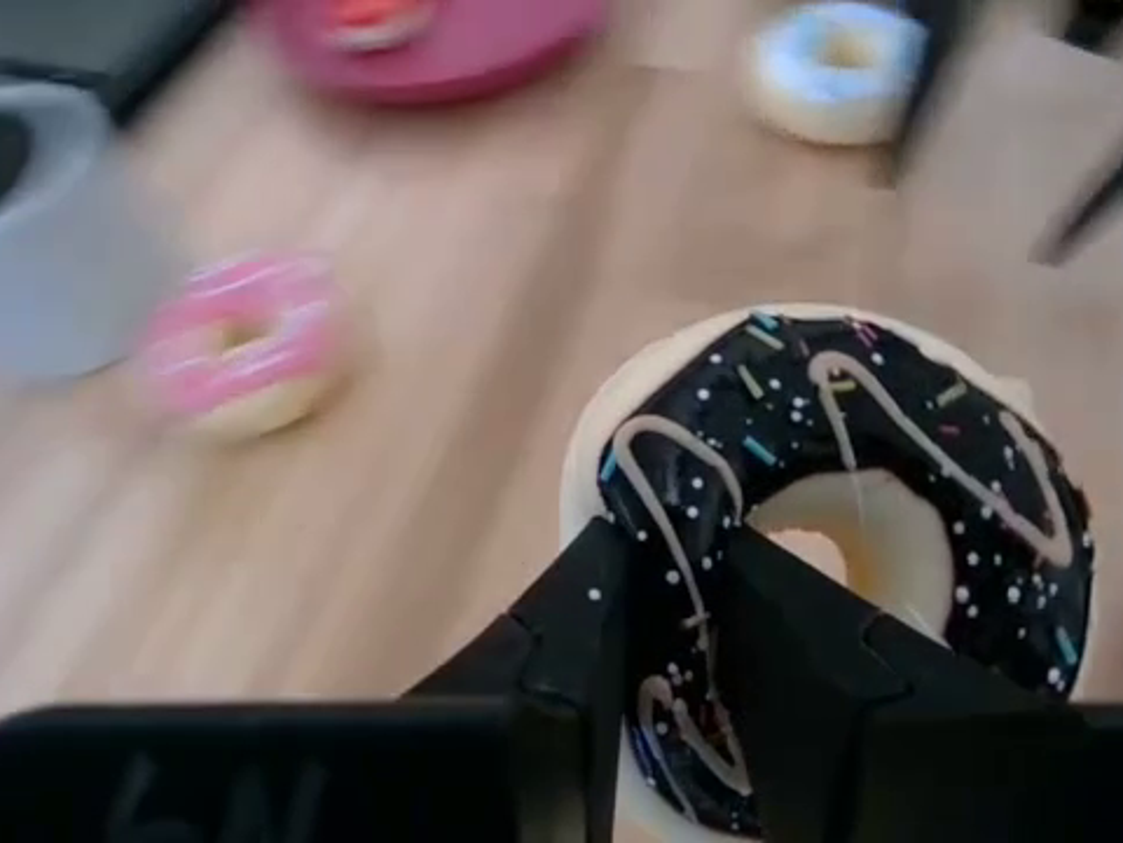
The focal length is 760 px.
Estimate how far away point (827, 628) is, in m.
0.071
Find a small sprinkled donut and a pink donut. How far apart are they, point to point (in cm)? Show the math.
Small sprinkled donut: pixel (801, 417), depth ≈ 10.7 cm
Pink donut: pixel (239, 343), depth ≈ 28.5 cm
Offset in the image plane ≈ 16.8 cm
Depth offset = 28.5 − 10.7 = 17.8 cm
Straight-line distance = √(offset in the image plane² + depth offset²) = √(16.8² + 17.8²) = 24.5 cm
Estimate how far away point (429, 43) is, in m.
0.411
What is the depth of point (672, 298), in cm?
31.5
